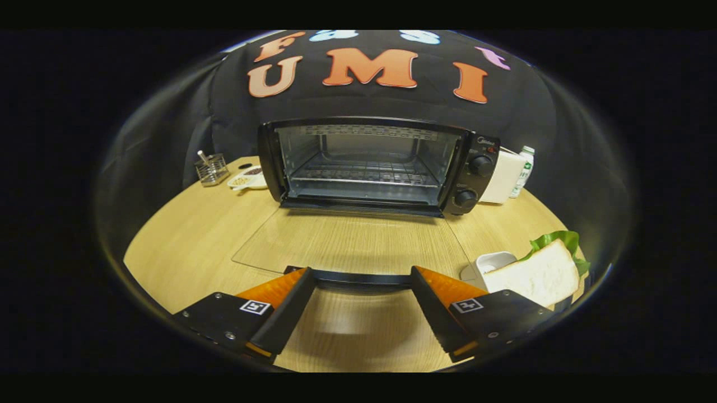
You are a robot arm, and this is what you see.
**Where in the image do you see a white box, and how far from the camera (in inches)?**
(504,176), 12 inches

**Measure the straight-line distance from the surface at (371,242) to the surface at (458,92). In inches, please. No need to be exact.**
29

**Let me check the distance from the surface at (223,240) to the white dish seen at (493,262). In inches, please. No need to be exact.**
18

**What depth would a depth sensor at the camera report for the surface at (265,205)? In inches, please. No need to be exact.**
14

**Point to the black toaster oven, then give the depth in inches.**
(476,184), 10 inches

